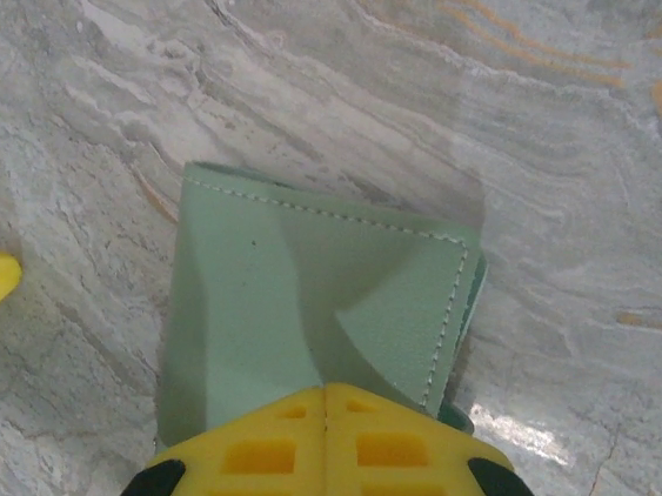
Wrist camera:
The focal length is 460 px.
Q1. does the camera sit more than 400 mm from point (6, 274)
A1. no

Q2. Depth of point (460, 159) from the viewer? [millimetres] No need to be exact.
A2. Maybe 109 mm.

Q3. Estimate the real-world distance between point (148, 72) and point (292, 99). [millimetres] No need to be exact.
A3. It comes to 47 mm.

Q4. Say whether point (292, 99) is located less than 260 mm from the camera that shot this.
A4. yes

Q5. Give the depth of point (318, 86) relative to the camera. [millimetres] No need to be exact.
A5. Somewhere near 116 mm.

Q6. Is point (148, 72) in front of point (596, 419), as seen from the camera?
A6. no

